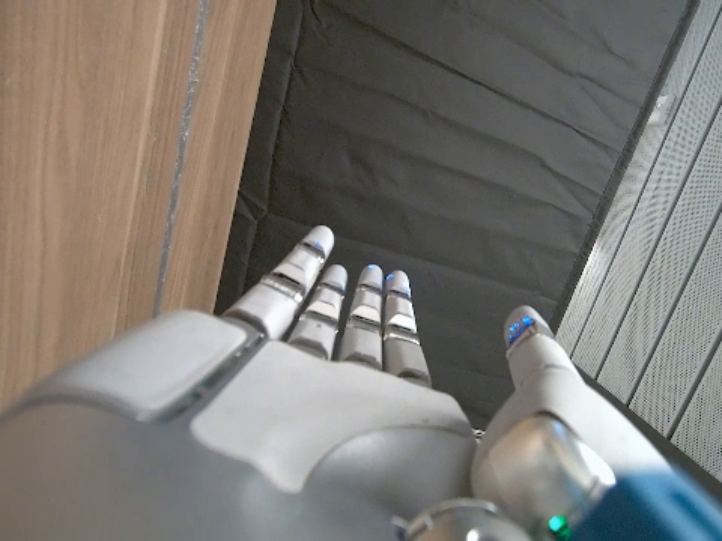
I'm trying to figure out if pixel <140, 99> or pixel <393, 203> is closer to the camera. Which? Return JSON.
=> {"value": "pixel <140, 99>"}
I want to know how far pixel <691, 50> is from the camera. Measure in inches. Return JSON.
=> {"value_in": 53}
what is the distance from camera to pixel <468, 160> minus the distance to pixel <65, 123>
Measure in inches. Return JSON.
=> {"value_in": 16}
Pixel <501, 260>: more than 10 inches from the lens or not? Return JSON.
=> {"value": true}
